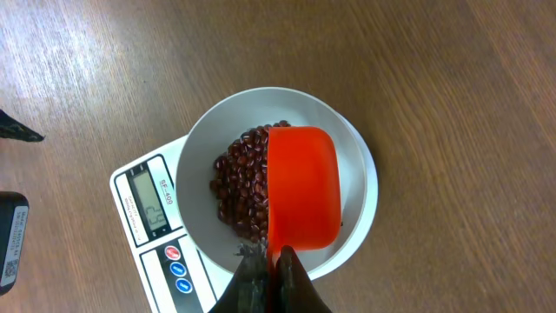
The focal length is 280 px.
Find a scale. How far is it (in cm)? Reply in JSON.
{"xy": [184, 281], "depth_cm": 23.8}
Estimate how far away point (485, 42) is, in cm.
25.9
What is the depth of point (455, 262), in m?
0.24
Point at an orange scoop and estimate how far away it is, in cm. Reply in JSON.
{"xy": [301, 176], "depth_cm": 11.5}
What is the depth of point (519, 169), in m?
0.24
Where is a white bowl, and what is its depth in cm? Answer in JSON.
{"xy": [257, 107], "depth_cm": 20.0}
